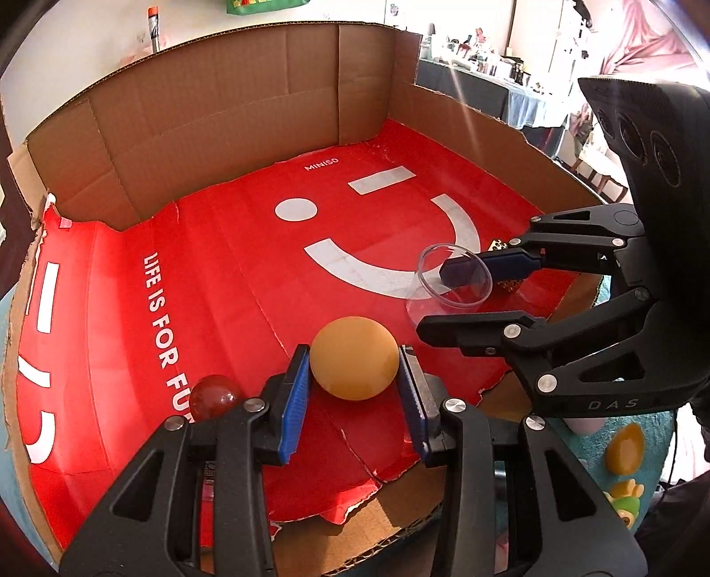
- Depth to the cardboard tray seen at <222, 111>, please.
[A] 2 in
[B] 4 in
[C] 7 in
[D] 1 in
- C
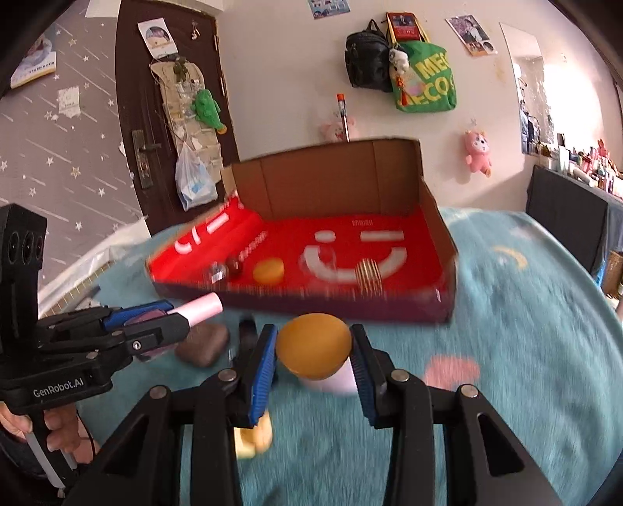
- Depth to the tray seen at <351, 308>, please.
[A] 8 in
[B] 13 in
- A
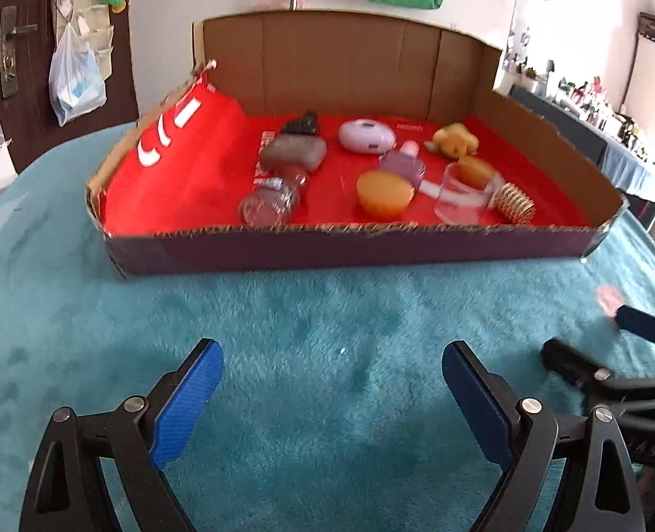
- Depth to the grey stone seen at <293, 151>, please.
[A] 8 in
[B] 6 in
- A
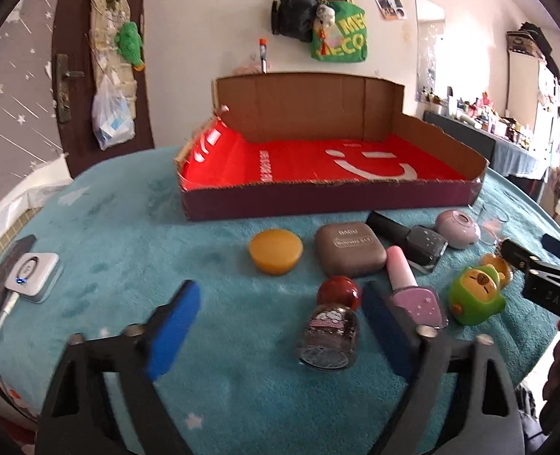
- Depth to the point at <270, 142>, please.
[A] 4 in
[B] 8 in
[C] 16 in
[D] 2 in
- C
